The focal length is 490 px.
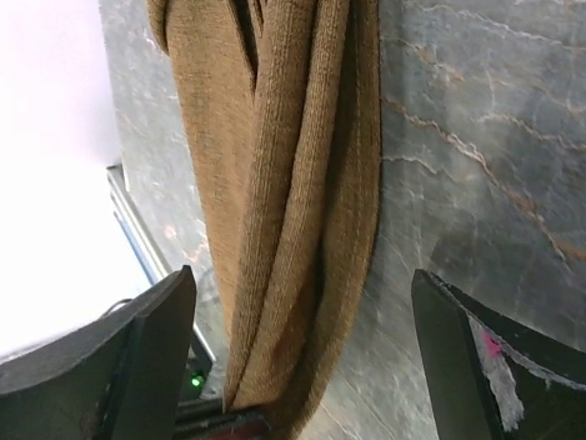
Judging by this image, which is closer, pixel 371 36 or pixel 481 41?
pixel 481 41

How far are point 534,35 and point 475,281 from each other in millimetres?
69

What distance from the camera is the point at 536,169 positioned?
11.3 centimetres

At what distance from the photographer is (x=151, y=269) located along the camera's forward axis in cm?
56.3

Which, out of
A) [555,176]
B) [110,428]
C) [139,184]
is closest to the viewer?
[110,428]

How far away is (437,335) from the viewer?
4.76 inches

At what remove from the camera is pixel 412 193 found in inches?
6.02

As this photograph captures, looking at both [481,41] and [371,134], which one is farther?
[371,134]

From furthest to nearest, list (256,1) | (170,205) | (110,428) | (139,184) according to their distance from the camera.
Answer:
1. (139,184)
2. (170,205)
3. (256,1)
4. (110,428)

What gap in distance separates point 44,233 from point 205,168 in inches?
18.56

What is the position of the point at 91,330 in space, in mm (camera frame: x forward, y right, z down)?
(100, -40, 22)

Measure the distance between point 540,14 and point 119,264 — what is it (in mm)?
720

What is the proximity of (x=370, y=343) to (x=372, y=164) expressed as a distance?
0.082 m

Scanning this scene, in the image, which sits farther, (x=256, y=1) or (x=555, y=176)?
(x=256, y=1)

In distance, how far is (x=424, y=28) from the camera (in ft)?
0.426

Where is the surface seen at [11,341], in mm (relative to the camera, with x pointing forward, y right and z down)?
(717, -405, 176)

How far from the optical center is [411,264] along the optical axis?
0.538 feet

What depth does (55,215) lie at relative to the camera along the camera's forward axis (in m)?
0.631

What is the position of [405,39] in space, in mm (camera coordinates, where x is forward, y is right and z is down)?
(137, 32, -51)

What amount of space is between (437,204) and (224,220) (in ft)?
0.461

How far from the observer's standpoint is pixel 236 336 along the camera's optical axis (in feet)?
0.583

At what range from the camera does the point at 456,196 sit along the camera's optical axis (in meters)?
0.137
